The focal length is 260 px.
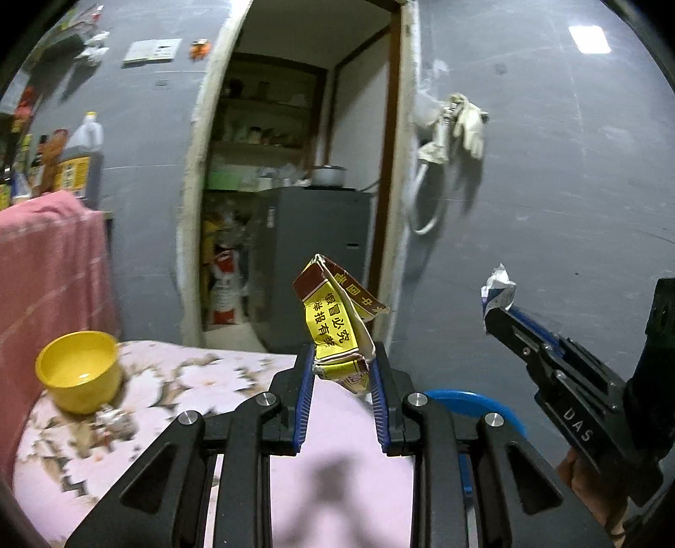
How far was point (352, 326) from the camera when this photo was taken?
0.126 metres

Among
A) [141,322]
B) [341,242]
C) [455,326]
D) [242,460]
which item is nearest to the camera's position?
[242,460]

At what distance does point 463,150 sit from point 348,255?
2.430 ft

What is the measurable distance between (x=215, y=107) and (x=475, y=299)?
100.6 cm

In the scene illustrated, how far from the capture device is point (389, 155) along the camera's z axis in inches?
35.73

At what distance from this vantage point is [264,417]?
2.74 inches

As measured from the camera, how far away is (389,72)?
33.11 inches

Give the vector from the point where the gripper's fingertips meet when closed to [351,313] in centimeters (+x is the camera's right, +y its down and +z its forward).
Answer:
(0.7, -2.0, -0.2)

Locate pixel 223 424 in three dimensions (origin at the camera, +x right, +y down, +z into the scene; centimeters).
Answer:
(-3.7, 4.5, 6.8)

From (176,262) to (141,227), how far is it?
0.470 feet

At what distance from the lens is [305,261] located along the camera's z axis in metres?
1.175

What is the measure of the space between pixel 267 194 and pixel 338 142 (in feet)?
2.629

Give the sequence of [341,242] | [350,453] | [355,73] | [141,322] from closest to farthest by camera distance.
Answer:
[350,453] < [141,322] < [341,242] < [355,73]

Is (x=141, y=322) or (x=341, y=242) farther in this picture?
(x=341, y=242)

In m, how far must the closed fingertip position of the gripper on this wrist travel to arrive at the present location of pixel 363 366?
0.017

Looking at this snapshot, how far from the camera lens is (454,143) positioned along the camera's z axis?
2.547 feet

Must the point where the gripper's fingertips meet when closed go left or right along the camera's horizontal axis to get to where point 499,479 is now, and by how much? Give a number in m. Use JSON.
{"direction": "right", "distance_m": 0.040}

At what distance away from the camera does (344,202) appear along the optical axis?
120.3 cm

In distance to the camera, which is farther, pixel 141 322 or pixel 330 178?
pixel 330 178

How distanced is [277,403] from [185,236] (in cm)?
67.8

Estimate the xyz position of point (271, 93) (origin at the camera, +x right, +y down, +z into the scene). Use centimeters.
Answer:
(-53.6, -152.1, 160.2)

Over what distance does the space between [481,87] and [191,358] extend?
113.0cm

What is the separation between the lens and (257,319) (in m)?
1.440

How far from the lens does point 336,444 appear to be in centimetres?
24.0

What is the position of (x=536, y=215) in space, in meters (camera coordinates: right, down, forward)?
(0.558, -0.194, 0.554)

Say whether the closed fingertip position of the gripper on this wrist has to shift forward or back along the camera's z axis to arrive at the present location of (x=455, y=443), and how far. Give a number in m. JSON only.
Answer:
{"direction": "back", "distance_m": 0.076}

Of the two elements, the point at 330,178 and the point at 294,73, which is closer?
the point at 330,178
